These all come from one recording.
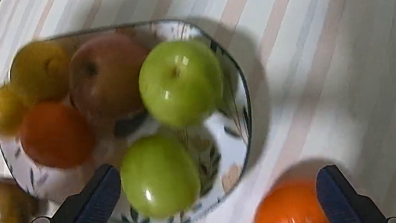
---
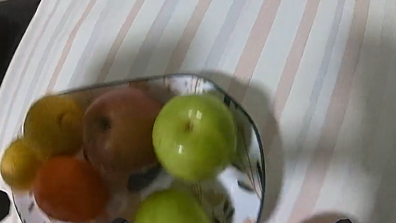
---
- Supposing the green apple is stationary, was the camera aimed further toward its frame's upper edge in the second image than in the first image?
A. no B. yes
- B
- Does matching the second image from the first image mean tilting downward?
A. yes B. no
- B
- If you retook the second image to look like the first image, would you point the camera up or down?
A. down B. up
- A
